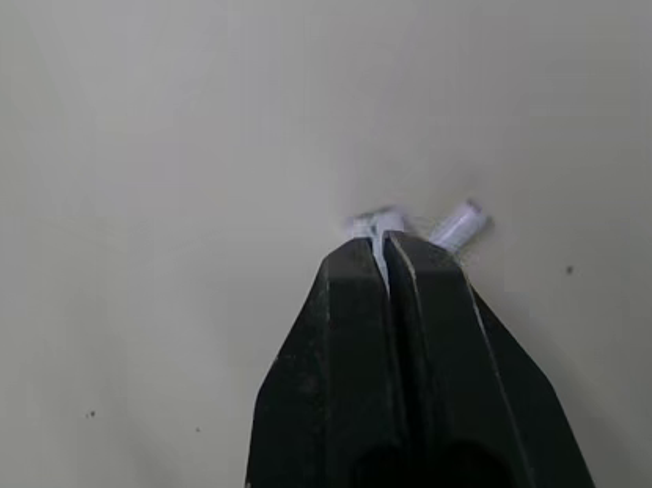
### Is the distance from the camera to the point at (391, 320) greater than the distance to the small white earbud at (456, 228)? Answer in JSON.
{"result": false}

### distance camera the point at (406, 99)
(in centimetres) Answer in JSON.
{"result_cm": 11.4}

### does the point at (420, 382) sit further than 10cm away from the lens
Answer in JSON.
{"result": false}

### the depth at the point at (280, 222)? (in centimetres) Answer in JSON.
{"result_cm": 12.2}

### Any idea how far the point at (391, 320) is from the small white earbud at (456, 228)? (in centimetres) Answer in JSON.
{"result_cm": 4.4}

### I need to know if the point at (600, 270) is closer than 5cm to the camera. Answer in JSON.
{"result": false}

